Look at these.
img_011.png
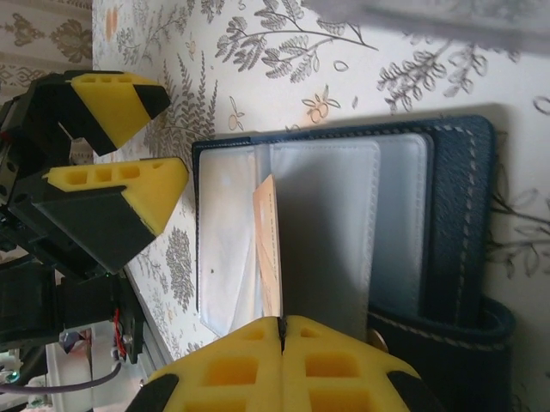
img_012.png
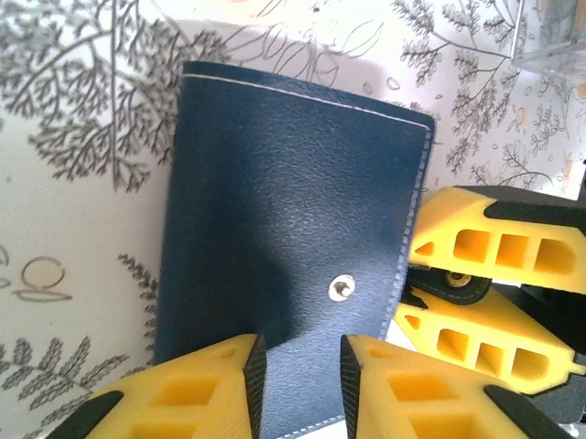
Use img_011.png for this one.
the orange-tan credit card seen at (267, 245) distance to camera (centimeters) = 11
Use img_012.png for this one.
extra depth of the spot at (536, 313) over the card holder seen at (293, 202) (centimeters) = 5
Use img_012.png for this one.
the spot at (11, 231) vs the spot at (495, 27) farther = spot at (495, 27)
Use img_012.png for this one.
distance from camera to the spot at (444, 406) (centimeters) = 6
